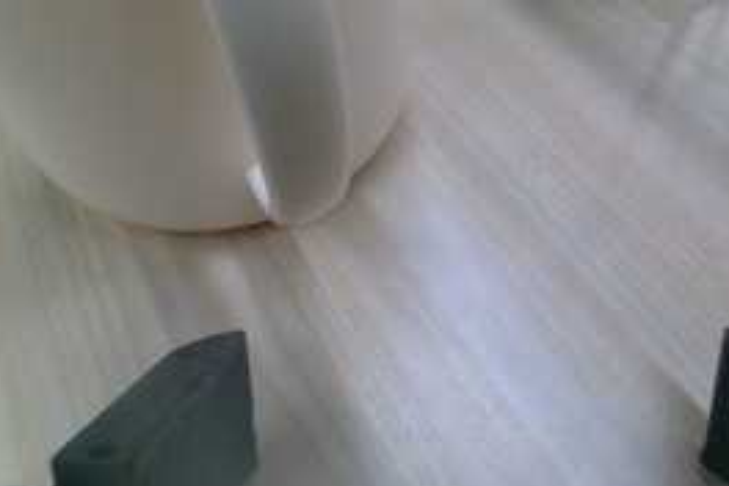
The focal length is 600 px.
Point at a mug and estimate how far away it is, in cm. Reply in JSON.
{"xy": [200, 111], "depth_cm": 9.6}
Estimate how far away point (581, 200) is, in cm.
13.0
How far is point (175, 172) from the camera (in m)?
0.107
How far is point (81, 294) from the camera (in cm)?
11.9
